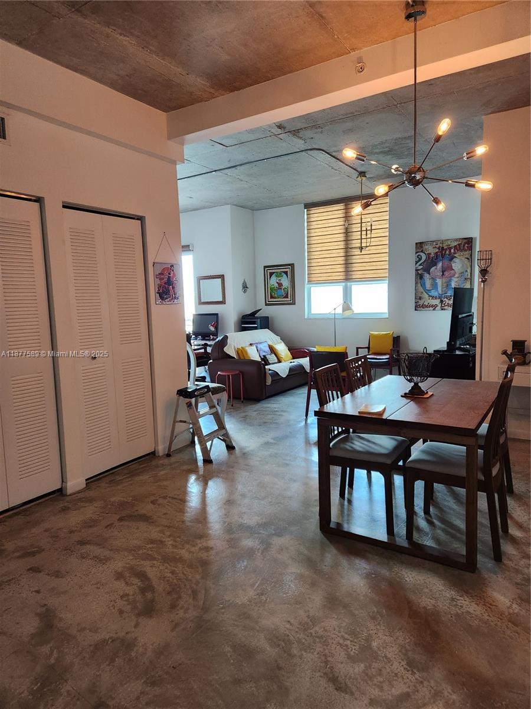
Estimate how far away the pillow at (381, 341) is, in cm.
730.1
